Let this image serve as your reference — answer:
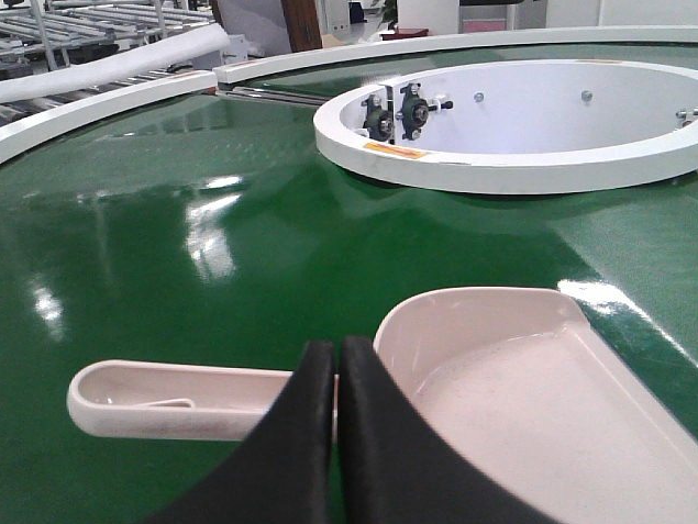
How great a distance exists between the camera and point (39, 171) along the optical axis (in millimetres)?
800

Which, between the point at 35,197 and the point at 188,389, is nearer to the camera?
the point at 188,389

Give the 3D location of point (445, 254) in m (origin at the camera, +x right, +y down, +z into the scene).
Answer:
(0.085, -0.007, 0.480)

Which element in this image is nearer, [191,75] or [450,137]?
[450,137]

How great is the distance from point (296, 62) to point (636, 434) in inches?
52.96

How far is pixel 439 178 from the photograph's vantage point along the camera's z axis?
23.19 inches

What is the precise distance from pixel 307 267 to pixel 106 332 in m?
0.169

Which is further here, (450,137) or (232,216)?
(450,137)

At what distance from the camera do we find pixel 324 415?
0.089 m

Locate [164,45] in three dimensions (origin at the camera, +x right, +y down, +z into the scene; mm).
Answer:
(-577, -677, 1668)

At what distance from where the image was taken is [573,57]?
1302 millimetres

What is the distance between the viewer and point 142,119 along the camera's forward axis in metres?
1.069

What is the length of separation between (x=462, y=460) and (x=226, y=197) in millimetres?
604

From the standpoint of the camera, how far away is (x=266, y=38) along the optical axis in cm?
199.2

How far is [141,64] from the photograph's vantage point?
161.6 cm

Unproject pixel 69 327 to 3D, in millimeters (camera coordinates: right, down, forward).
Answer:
(-219, 52, 426)

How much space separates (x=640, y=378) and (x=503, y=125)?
85.7 centimetres

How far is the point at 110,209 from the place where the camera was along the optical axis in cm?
64.1

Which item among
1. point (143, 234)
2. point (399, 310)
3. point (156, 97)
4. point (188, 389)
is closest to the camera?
point (188, 389)

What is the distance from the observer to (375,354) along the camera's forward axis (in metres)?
0.109

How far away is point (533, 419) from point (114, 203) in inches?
21.43

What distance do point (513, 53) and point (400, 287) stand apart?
1.187 m

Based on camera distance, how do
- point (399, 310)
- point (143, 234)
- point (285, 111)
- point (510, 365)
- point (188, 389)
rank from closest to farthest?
point (188, 389)
point (399, 310)
point (510, 365)
point (143, 234)
point (285, 111)
